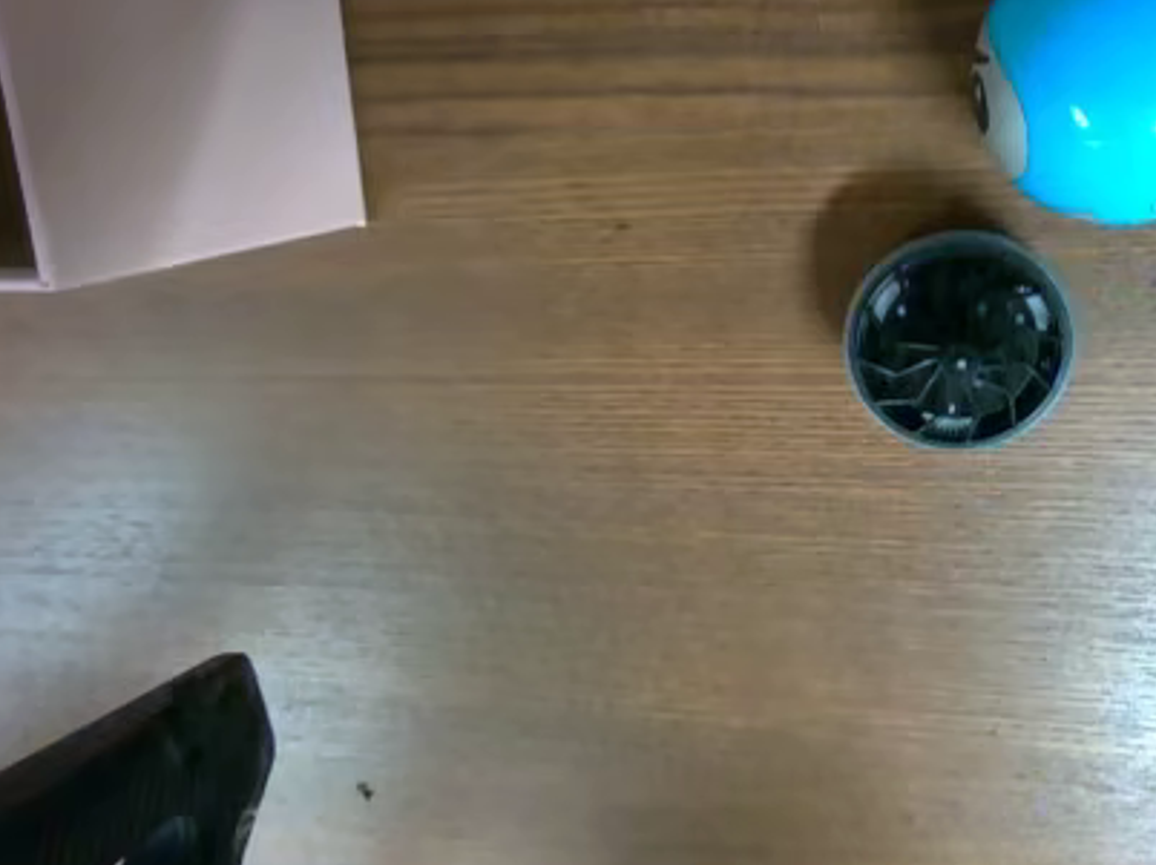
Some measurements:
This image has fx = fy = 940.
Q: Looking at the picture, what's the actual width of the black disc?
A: 5.1cm
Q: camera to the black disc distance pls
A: Roughly 21.2cm.
